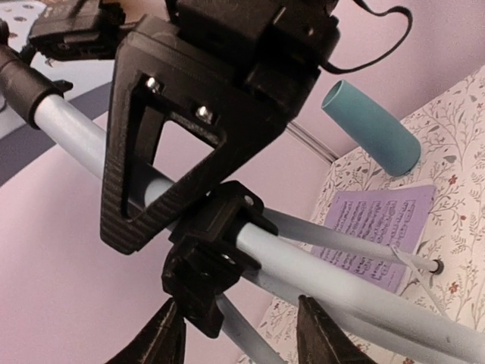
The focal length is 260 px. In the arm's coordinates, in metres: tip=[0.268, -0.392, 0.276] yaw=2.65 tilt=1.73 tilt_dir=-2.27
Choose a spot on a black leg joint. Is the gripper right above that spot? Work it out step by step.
Black leg joint: pixel (213, 281)
Where the gripper would land: (241, 309)
Offset right in the image ~ 0.007 m, after correcting for the viewing angle (in raw pixels, the point is left of the landing spot)
Offset up in the image ~ -0.003 m
Image right, in the arm's axes = (cos(yaw), sin(yaw)) = (cos(2.65), sin(2.65)) = (-0.882, 0.472)
Image up, in the arm's axes = (-sin(yaw), cos(yaw)) = (-0.472, -0.882)
Move = offset right * image right + offset up * image up = 0.007 * (-0.882, 0.472) + (-0.003) * (-0.472, -0.882) = (-0.005, 0.006) m
New position = tip + move = (0.268, -0.392) + (-0.005, 0.006) = (0.263, -0.386) m
Distance to move = sqrt((-0.005)**2 + 0.006**2) = 0.008 m
Lined up (within 0.02 m)? 0.008 < 0.02, so yes
